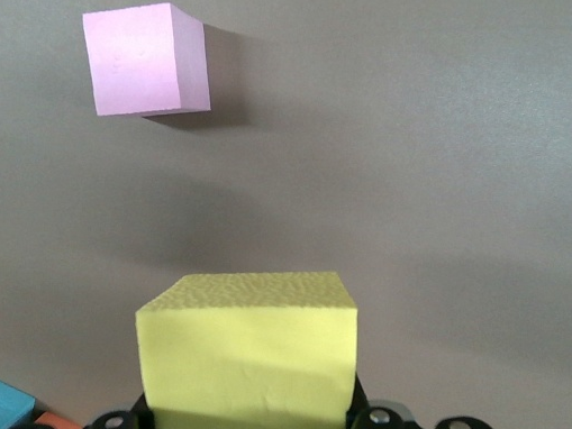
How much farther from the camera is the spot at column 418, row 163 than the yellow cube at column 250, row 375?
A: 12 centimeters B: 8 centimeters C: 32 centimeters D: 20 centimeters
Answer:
D
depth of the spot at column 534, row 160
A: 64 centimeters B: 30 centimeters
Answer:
B
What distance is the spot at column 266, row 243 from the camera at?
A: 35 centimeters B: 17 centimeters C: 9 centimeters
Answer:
A
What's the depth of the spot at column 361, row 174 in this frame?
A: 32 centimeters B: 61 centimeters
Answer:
A
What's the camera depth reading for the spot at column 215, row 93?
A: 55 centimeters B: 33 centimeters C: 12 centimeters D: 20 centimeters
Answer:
B
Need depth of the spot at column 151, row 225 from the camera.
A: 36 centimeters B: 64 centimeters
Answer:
A
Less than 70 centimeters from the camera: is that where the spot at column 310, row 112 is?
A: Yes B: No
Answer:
A
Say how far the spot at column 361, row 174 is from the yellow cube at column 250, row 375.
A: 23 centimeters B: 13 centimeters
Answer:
A
